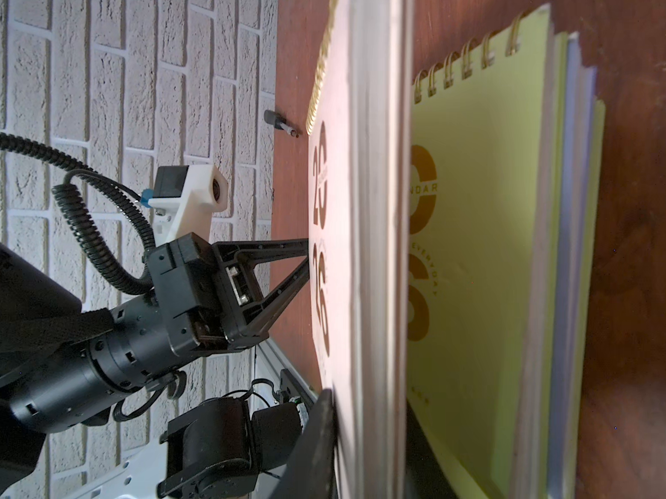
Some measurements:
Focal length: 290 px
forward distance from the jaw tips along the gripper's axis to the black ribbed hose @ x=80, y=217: 84 millimeters
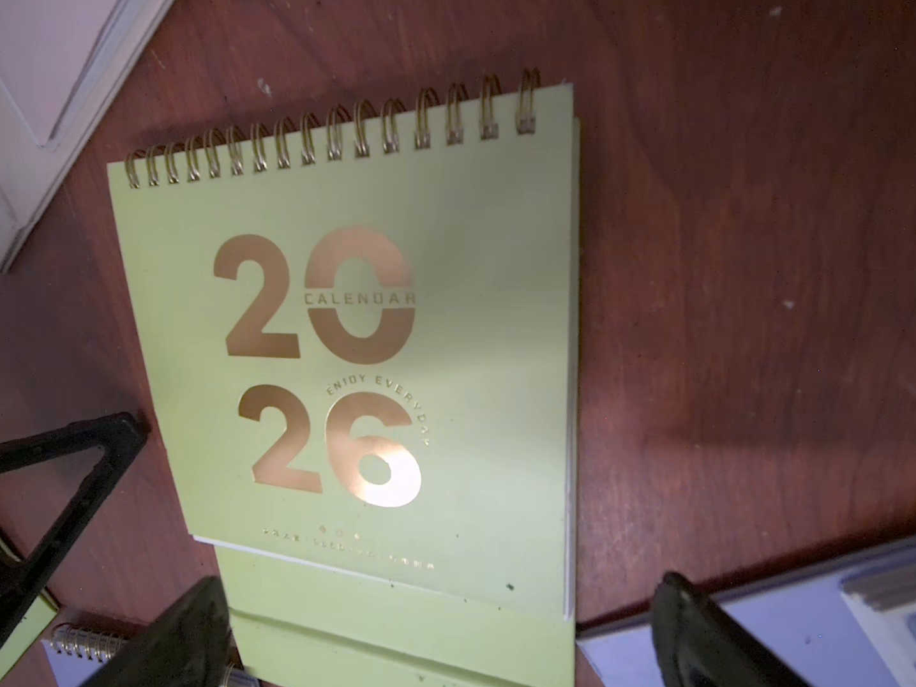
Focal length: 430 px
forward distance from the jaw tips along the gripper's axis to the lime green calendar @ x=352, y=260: 63 millimeters
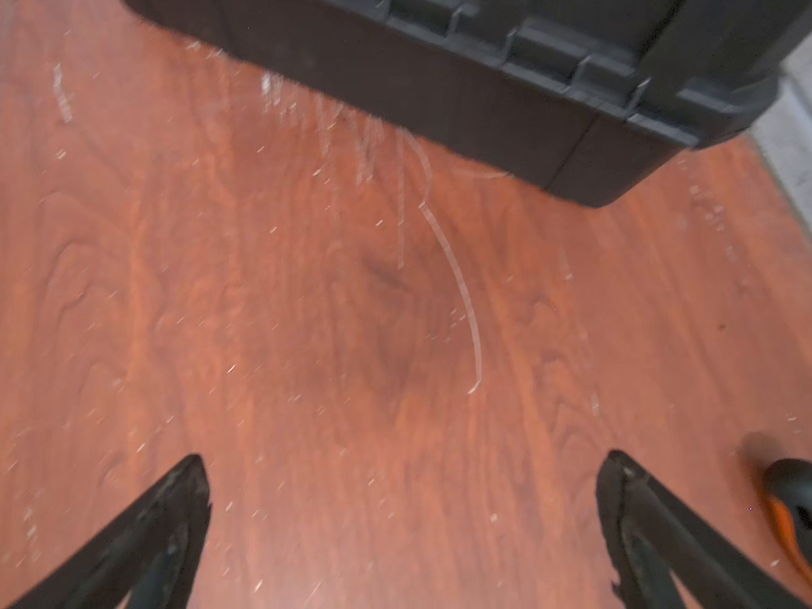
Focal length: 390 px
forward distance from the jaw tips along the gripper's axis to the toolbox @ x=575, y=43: 124 millimeters
